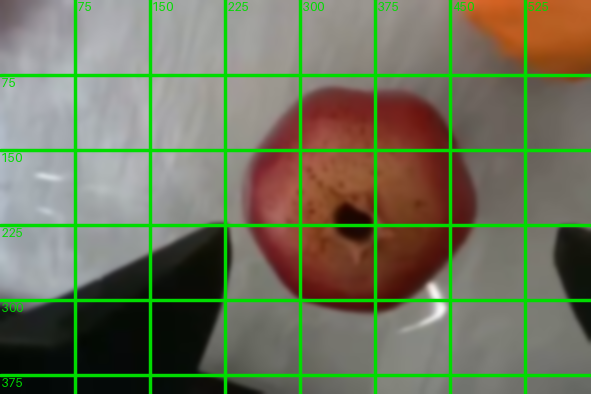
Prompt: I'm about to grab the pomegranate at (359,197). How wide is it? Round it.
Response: approx. 7 cm

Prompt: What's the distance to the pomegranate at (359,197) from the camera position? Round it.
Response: approx. 12 cm

